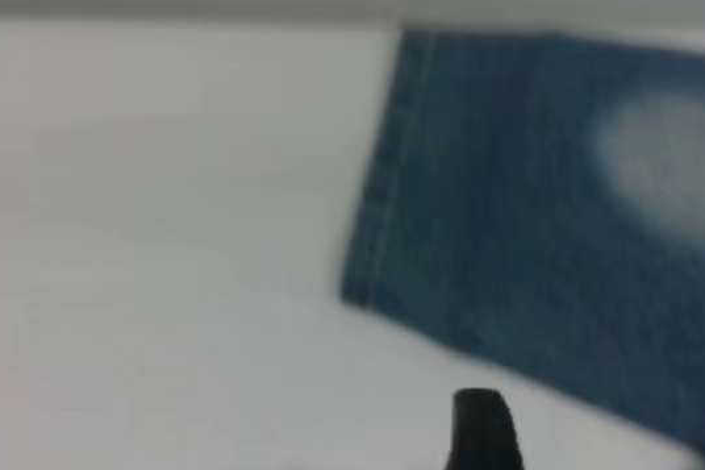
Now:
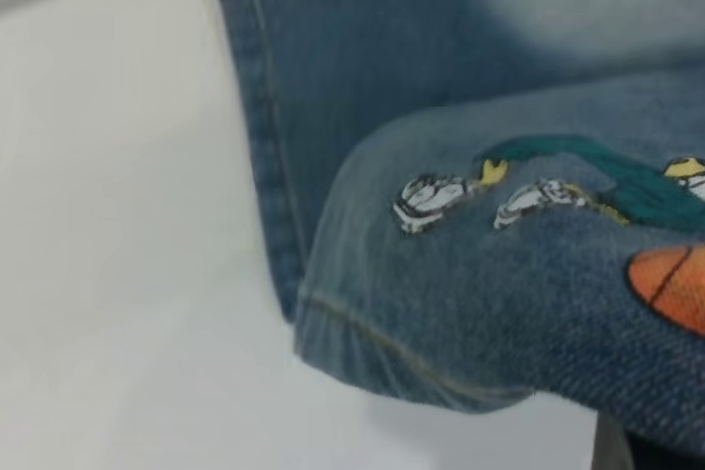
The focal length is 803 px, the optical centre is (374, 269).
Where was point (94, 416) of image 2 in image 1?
[211, 372]
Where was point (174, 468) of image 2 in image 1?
[267, 436]
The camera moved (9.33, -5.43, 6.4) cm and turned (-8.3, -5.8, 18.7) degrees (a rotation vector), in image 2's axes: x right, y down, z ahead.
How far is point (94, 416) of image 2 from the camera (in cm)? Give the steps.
In image 1: (211, 372)
Lens distortion: small
With the camera's turn undone = (211, 372) rotated by (8.3, 5.8, -18.7) degrees = (316, 289)
Parallax in x = 316 - 94 = 222 px
Pixels from centre = 316 - 374 = -58 px
Depth = (focal length · move right - pixels from centre · move ahead) / parallax = (803 · 9.33 - (-58) · 6.4) / 222 = (7491.99 - (-371.2)) / 222 = 7863.19 / 222 = 35.4 cm
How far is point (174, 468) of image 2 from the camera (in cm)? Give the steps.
In image 1: (267, 436)
Lens distortion: small
With the camera's turn undone = (267, 436) rotated by (8.3, 5.8, -18.7) degrees = (388, 330)
Parallax in x = 388 - 174 = 214 px
Pixels from centre = 388 - 374 = 14 px
Depth = (focal length · move right - pixels from centre · move ahead) / parallax = (803 · 9.33 - 14 · 6.4) / 214 = (7491.99 - 89.6) / 214 = 7402.39 / 214 = 34.6 cm
